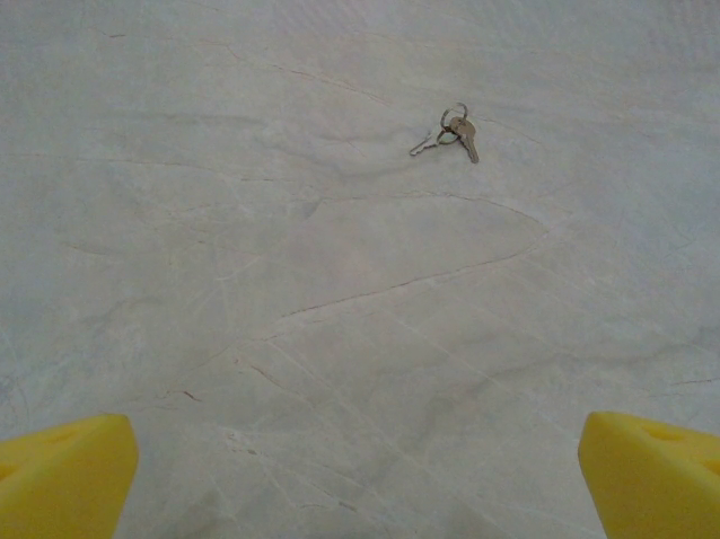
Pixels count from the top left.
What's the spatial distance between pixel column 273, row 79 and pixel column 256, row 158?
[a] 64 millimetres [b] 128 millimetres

a

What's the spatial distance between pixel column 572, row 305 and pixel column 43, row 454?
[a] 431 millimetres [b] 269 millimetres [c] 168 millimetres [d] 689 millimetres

c

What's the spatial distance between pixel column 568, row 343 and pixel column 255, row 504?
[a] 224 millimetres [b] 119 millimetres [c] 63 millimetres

b

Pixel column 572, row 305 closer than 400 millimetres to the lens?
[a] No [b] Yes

b

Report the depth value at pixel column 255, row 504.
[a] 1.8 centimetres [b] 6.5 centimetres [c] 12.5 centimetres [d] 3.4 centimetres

c

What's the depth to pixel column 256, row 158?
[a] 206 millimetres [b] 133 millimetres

a

